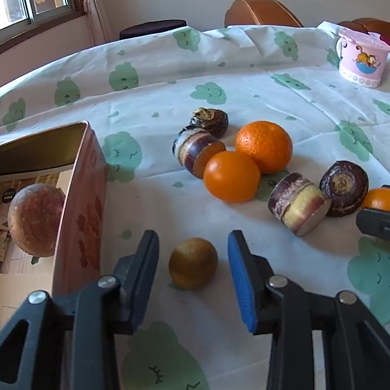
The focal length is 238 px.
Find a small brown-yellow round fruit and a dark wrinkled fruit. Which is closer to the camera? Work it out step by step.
Small brown-yellow round fruit: pixel (194, 263), depth ≈ 11.7 cm
Dark wrinkled fruit: pixel (209, 116), depth ≈ 21.6 cm
Comparison: 11.7 < 21.6
Closer to the camera: small brown-yellow round fruit
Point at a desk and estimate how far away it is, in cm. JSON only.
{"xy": [277, 75], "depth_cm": 32.9}
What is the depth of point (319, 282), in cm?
11.8
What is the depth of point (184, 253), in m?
0.120
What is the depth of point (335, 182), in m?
0.148
